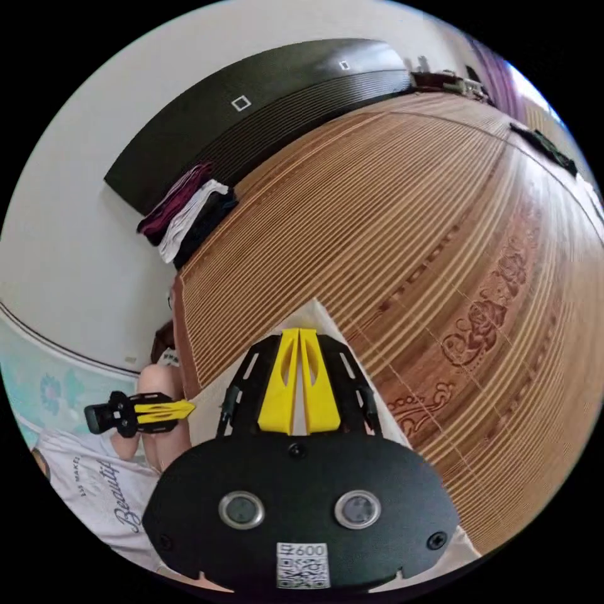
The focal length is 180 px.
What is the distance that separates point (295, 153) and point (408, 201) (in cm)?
98.0

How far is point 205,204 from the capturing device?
2.826 ft

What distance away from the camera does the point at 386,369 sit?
1.110 ft

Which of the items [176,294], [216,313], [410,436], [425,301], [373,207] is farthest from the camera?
[176,294]

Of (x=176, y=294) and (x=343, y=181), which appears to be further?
(x=176, y=294)

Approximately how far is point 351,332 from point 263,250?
0.46 metres

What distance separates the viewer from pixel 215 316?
656 mm

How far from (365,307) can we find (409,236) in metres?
0.24

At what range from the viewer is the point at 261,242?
2.257 feet

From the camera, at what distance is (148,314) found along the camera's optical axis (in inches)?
85.03

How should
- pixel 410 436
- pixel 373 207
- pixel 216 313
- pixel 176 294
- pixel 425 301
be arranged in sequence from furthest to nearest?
1. pixel 176 294
2. pixel 216 313
3. pixel 373 207
4. pixel 425 301
5. pixel 410 436

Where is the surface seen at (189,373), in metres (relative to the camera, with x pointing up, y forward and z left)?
(-0.253, 0.620, 0.449)

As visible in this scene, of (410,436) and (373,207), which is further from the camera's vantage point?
(373,207)

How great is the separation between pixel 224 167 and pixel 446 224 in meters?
1.82

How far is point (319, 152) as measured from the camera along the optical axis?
79.4 cm

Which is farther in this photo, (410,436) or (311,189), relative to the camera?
(311,189)

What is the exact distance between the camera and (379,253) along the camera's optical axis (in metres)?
0.44

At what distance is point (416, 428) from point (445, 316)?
24.0cm

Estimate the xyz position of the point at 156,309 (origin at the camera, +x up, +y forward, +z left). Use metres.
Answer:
(0.034, 2.191, 2.170)

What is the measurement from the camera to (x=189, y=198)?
821 millimetres

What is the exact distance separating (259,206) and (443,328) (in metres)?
0.94

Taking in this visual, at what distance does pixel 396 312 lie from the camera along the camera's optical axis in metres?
0.37

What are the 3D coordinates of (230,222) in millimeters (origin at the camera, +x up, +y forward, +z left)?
(515, 910, 395)
